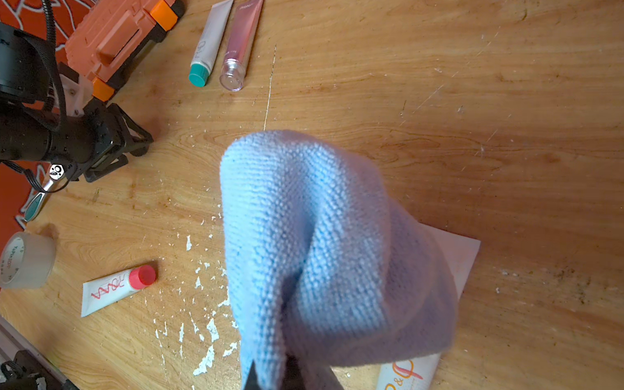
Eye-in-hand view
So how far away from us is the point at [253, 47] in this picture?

approximately 0.423 m

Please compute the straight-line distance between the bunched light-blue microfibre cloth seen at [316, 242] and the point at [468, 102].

approximately 0.273 m

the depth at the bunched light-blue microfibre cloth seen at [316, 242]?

approximately 0.082 m

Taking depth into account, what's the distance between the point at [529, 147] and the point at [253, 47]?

approximately 0.360 m

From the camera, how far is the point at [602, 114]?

approximately 0.255 m

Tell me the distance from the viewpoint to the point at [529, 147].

approximately 0.265 m

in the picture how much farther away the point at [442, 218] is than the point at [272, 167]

approximately 0.184 m

